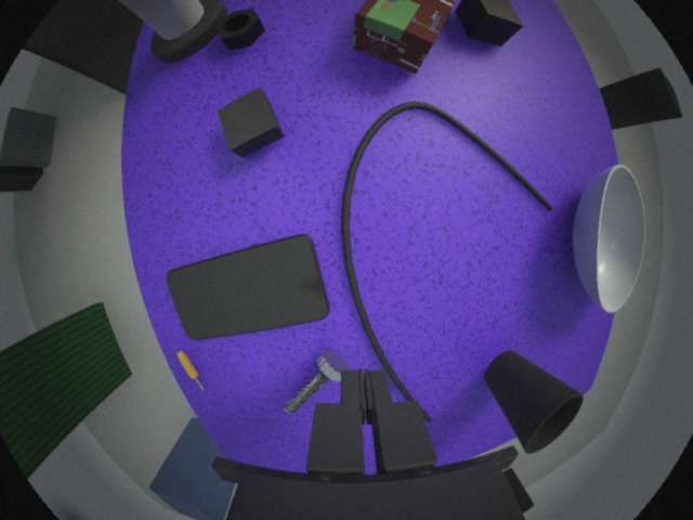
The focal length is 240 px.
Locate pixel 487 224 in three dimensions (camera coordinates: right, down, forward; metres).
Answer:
(0.123, -0.031, 0.183)

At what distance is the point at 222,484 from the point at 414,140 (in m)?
1.811

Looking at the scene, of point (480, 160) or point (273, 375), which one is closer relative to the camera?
point (480, 160)

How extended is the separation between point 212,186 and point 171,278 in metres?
0.089

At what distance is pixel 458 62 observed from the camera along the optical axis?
0.507 feet

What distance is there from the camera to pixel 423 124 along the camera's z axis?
0.167 metres

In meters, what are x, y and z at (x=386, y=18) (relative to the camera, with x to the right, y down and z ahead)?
(0.028, -0.170, 0.108)

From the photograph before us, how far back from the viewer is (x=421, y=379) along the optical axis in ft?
0.682

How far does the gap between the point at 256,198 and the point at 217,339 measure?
0.133 meters

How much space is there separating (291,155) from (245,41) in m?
0.127

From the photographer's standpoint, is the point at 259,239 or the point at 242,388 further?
the point at 242,388

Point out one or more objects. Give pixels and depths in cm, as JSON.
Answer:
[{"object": "plug", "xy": [190, 367], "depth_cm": 19.1}, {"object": "cup", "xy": [532, 400], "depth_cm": 13.2}, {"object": "bolt", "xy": [329, 367], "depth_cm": 17.1}, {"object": "block", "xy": [249, 122], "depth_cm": 14.0}, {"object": "box", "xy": [400, 29], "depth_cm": 11.0}, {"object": "phone", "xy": [250, 289], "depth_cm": 17.8}]

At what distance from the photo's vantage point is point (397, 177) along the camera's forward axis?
6.86 inches

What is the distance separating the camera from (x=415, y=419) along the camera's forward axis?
0.271ft

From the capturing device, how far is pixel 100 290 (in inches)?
42.23

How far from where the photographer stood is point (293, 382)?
204mm

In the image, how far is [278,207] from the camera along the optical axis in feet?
0.576
